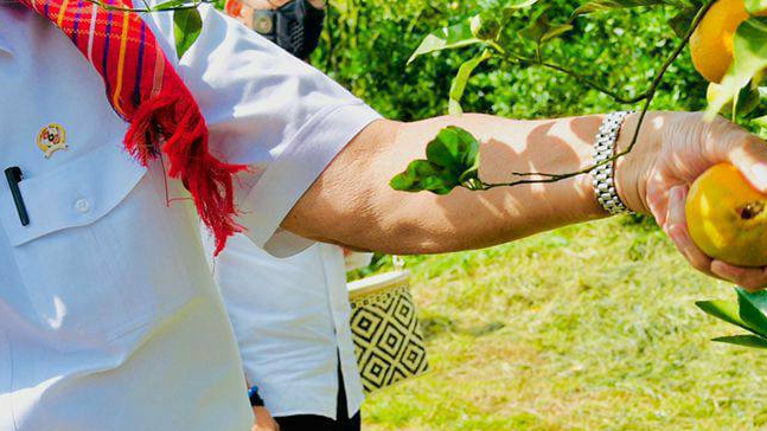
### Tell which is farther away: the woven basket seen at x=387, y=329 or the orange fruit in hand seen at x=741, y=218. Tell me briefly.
Probably the woven basket.

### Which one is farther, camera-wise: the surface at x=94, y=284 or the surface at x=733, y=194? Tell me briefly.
The surface at x=94, y=284 is further away.

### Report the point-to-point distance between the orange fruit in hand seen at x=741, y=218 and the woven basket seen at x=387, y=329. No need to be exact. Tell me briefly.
Roughly 258 centimetres in a straight line.

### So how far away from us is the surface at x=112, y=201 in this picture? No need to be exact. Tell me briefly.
I'd say 192 centimetres.

